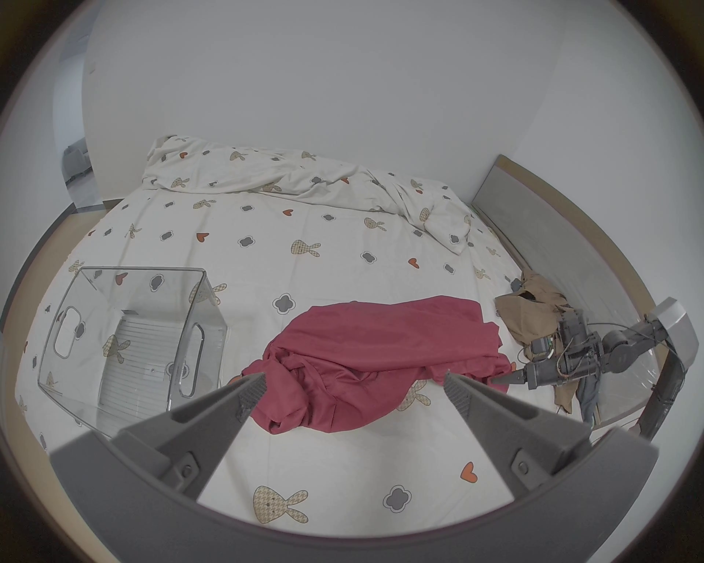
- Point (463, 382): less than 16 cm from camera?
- yes
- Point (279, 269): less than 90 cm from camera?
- yes
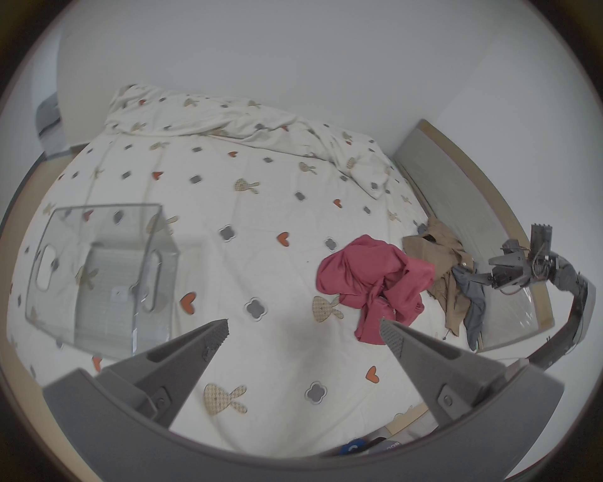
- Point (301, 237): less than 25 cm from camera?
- no
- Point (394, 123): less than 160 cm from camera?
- yes
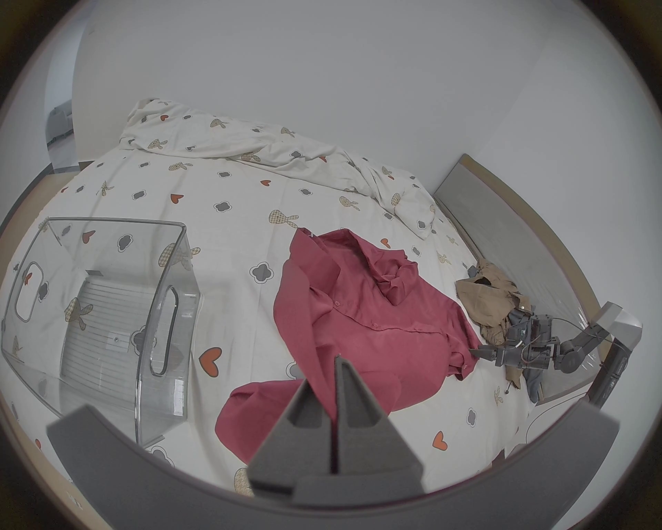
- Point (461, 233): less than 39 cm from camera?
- no
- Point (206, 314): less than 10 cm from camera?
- no
